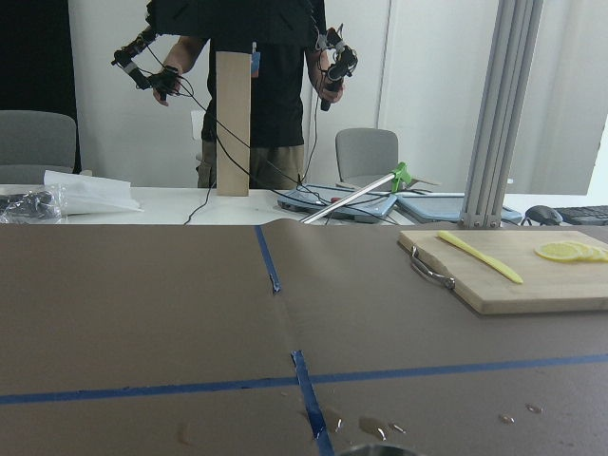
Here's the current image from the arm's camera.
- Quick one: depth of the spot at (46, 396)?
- I'd say 317 millimeters.
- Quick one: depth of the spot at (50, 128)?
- I'd say 2013 millimeters.
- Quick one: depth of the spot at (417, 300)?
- I'd say 501 millimeters.
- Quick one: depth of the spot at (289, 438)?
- I'd say 296 millimeters.
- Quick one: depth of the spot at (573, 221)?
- I'd say 1259 millimeters.
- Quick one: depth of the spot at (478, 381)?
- I'd say 367 millimeters.
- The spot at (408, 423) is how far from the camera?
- Estimated at 315 millimeters.
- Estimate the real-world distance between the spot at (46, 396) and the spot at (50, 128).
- The distance is about 2041 millimeters.
